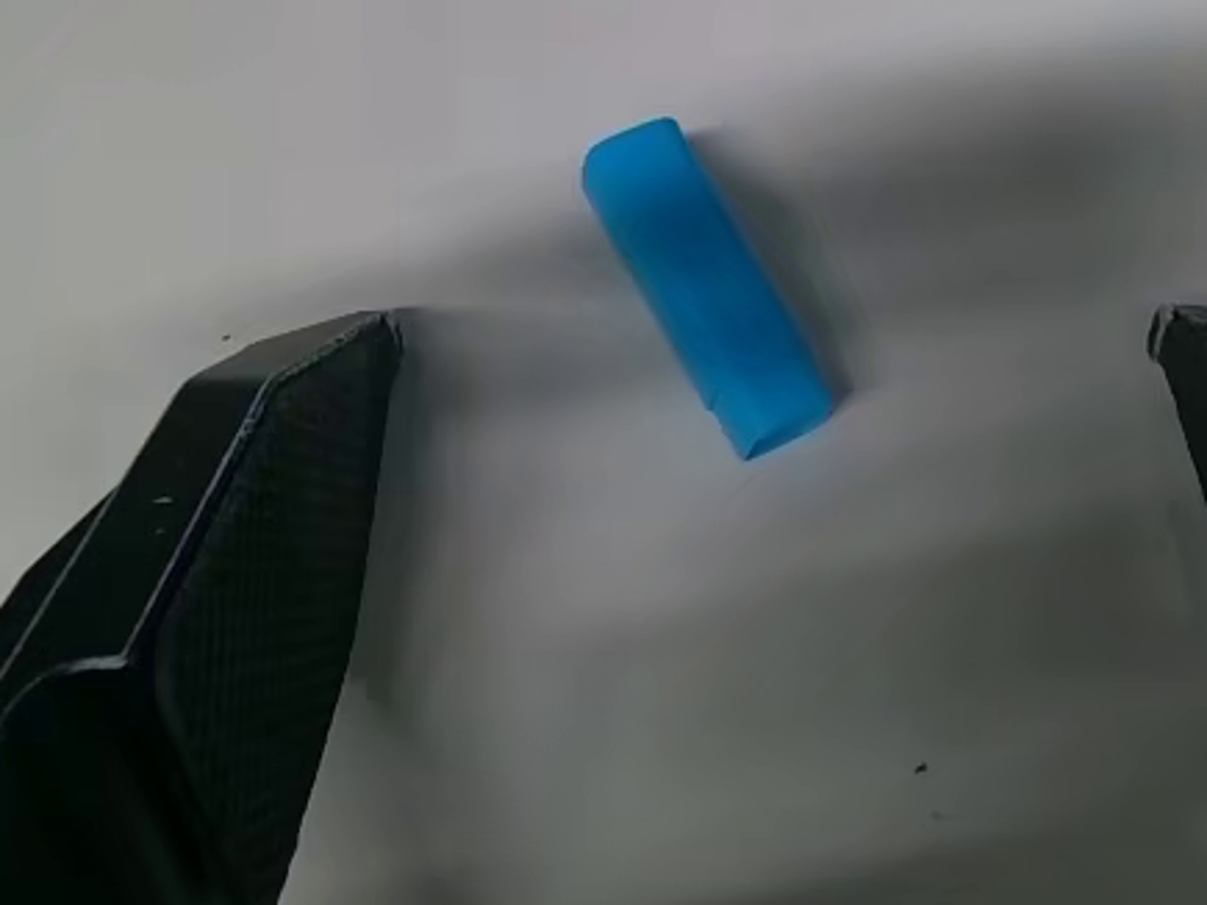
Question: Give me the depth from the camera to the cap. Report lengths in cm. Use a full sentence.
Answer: Along the camera's viewing axis, the cap is 10.3 cm out.

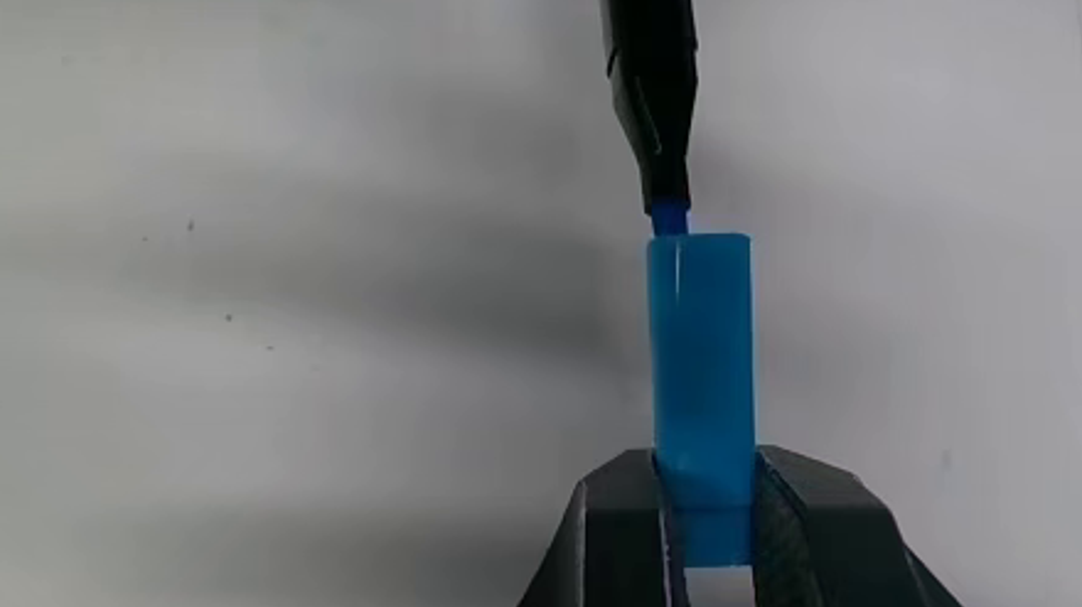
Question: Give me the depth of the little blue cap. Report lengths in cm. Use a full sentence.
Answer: Along the camera's viewing axis, the little blue cap is 9.7 cm out.

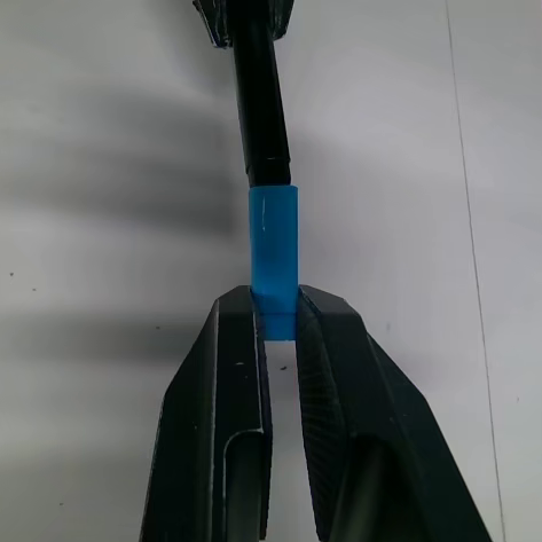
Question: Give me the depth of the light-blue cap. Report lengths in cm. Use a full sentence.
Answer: Along the camera's viewing axis, the light-blue cap is 9.4 cm out.

